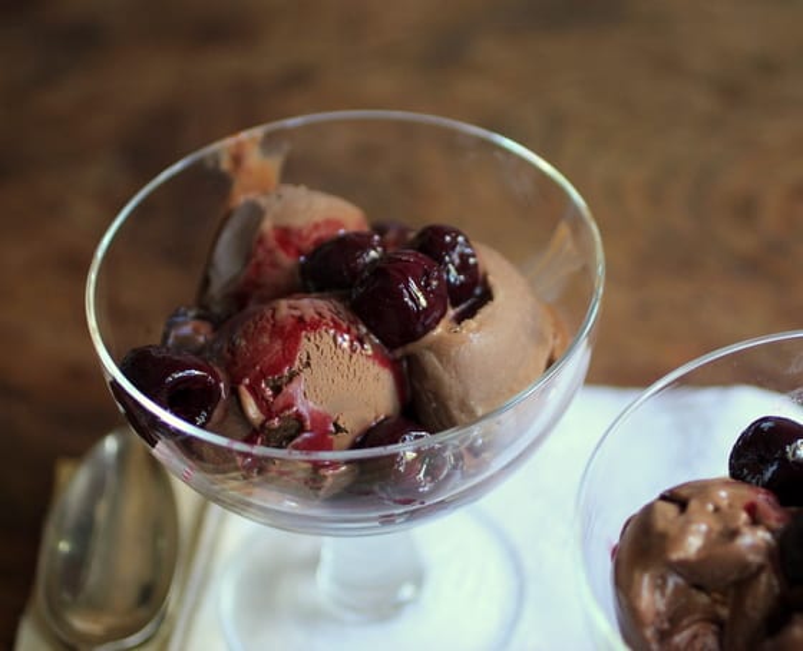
Q: Please determine how far apart the scoop of ice cream at <309, 372> and the glass stem at <370, 575> are. I need it in cm.
A: 7.5
Q: What's the minimum gripper opening that fits around the scoop of ice cream at <309, 372> in cm?
A: 3.8
Q: Is the glass stem small enough across to fit a 4 cm opening? Return a boolean.
A: true
Q: Give an estimate of the overall length of the dark red cherry at <175, 382>. I need it in cm.
A: 2.0
Q: How far does the camera sit from the dark red cherry at <175, 382> in cm?
A: 32.2
